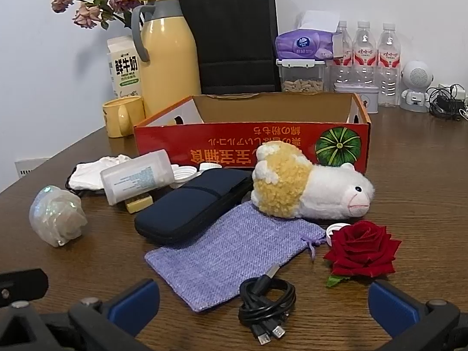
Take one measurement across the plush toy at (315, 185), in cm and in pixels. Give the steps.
Physical span ≈ 11.7 cm
Edge pixels: (252, 174), (373, 195)
Span in the image = sqrt((373 - 252)^2 + (195 - 174)^2) = 123 px
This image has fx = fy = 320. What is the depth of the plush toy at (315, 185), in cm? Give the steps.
Depth = focal length * physical span / span in the image = 320 * 11.7 / 123 = 30.4 cm
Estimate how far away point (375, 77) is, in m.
0.739
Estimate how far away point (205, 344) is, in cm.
19.8
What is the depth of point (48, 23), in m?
0.823
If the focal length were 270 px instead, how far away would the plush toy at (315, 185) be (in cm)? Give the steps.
Depth = focal length * physical span / span in the image = 270 * 11.7 / 123 = 25.7 cm
